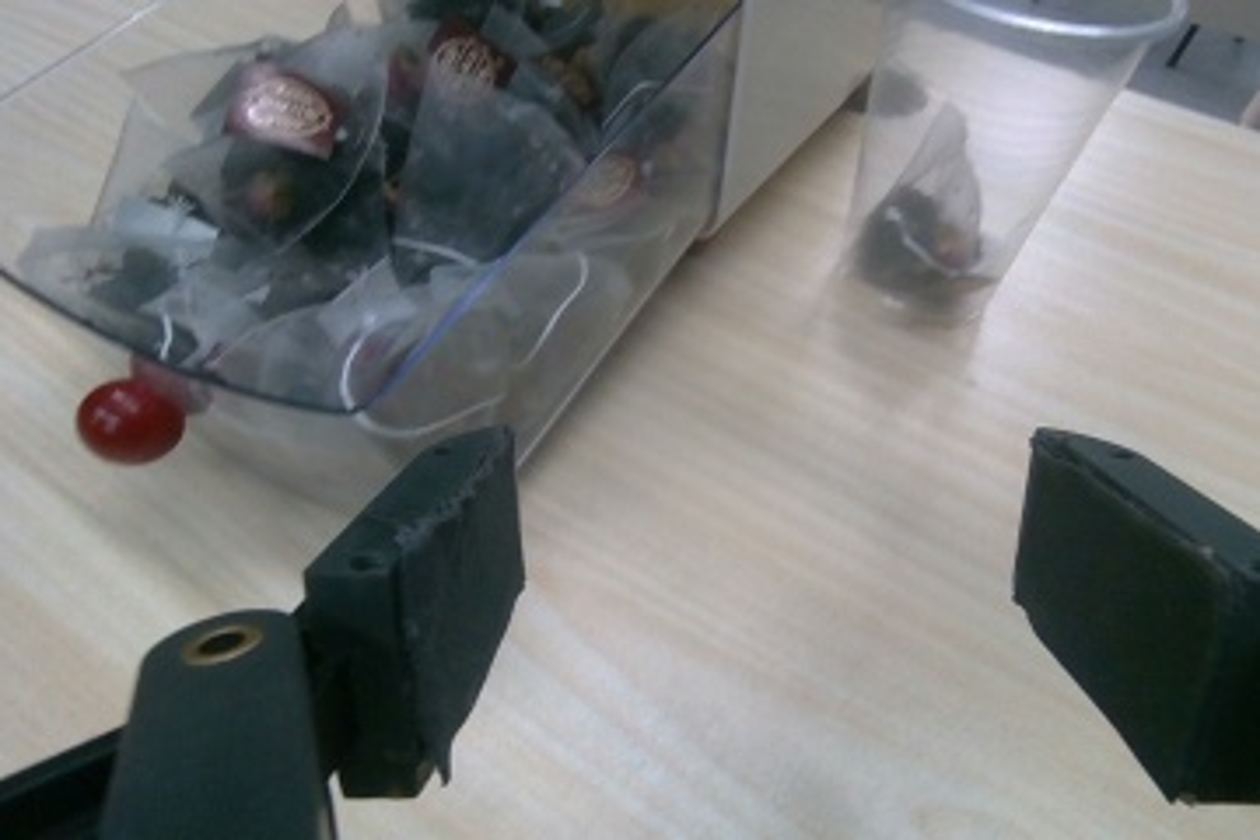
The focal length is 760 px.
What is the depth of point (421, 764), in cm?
7.1
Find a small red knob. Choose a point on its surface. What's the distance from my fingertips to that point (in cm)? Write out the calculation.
Where the fingertips would meet: at (759, 464), depth ≈ 11.2 cm
Small red knob: at (127, 421), depth ≈ 14.5 cm
Ahead = object depth - fingertip depth = 14.5 - 11.2 = 3.3 cm
Right of the fingertips ≈ -11.8 cm
Down from the fingertips ≈ -0.6 cm
Distance = sqrt(ahead^2 + right^2 + down^2) = sqrt(3.3^2 + (-11.8)^2 + (-0.6)^2) = 12.3 cm
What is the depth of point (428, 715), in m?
0.071
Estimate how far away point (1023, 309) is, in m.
0.242
